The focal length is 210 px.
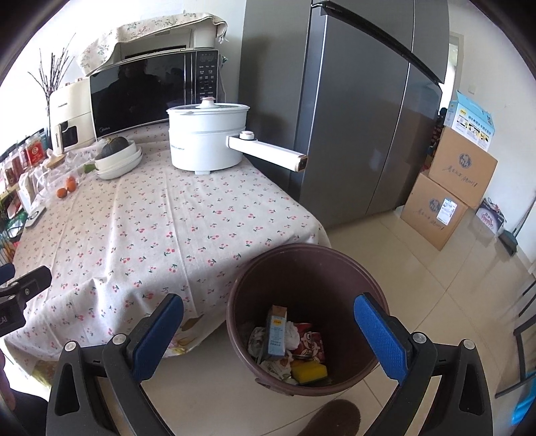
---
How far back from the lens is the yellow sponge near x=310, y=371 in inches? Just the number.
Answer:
14.2
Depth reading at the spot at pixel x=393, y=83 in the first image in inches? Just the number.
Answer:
18.0
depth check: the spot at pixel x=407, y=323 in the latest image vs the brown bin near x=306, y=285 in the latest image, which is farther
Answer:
spot at pixel x=407, y=323 in the latest image
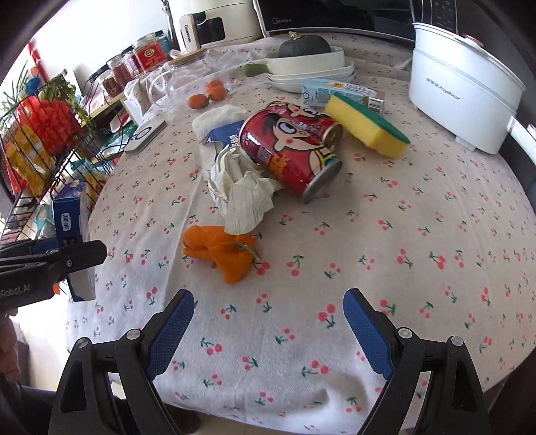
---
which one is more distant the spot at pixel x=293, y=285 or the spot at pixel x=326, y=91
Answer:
spot at pixel x=326, y=91
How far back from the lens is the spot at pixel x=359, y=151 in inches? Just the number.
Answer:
7.7
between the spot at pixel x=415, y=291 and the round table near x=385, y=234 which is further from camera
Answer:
round table near x=385, y=234
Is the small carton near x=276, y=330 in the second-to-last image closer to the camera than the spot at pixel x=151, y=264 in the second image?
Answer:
No.
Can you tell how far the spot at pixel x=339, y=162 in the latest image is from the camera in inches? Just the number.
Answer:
6.1
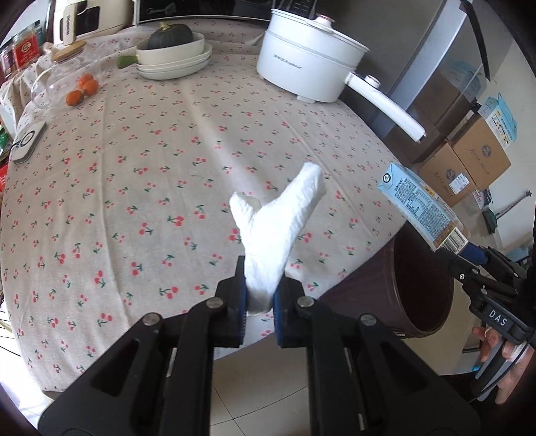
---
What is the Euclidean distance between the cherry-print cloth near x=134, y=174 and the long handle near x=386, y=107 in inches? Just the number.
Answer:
18.4
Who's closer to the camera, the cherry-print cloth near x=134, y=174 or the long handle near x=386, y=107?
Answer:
cherry-print cloth
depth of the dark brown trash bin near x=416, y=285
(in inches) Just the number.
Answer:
15.5
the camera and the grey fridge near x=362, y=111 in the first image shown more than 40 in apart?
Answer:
No.
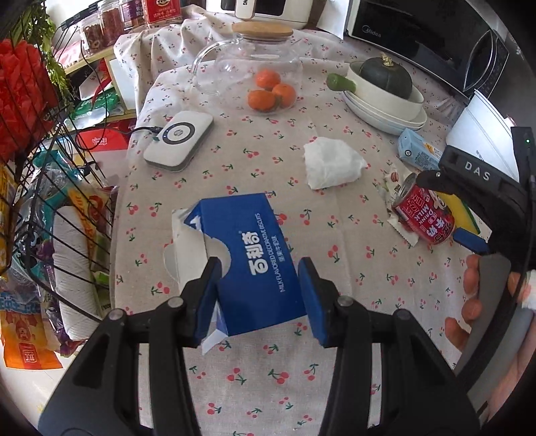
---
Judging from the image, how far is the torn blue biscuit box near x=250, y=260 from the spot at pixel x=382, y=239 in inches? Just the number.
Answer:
6.4
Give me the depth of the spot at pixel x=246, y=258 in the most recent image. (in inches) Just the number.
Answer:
4.7
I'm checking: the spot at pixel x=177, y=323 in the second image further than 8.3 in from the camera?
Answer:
No.
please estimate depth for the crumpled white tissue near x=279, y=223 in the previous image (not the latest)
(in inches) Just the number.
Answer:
4.1
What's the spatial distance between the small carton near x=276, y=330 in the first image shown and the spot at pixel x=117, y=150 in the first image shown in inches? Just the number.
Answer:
26.0
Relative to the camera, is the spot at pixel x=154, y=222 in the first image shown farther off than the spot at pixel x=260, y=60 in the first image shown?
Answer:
No.
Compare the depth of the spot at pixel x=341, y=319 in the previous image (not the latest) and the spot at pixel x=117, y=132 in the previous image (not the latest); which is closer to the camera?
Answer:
spot at pixel x=341, y=319 in the previous image (not the latest)
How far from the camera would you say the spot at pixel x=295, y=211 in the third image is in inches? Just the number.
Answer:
4.2
